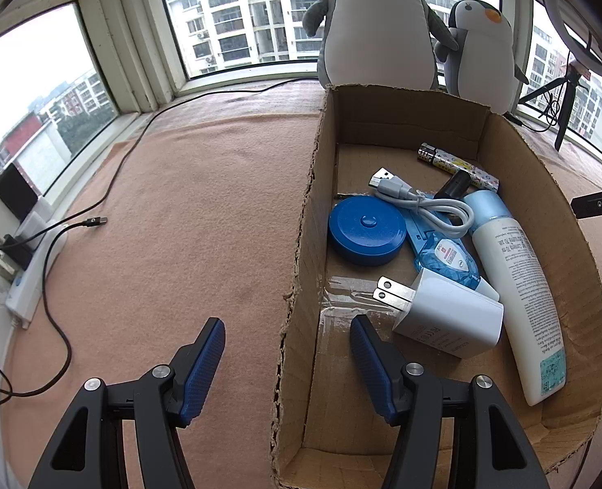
Compared with the surface at (x=345, y=364), is the blue round case at (x=366, y=229) farther from the camera?
Yes.
The surface at (x=191, y=174) closer than 0.1 m to the lens?
No.
Could you check if the patterned lighter at (x=456, y=164) is closer to the camera than 0.08 m?
No.
Please report the distance between the lens and the surface at (x=417, y=372). Use meters.
0.068 m.
Please tell me the depth of the surface at (x=237, y=417) as seen from the camera. Use meters.
0.100 m.
Which one is more in the foreground, the surface at (x=339, y=409) or the surface at (x=396, y=269)?
The surface at (x=339, y=409).
Can you tell how far the surface at (x=219, y=200) is from the camera (meters)?
0.194 m.
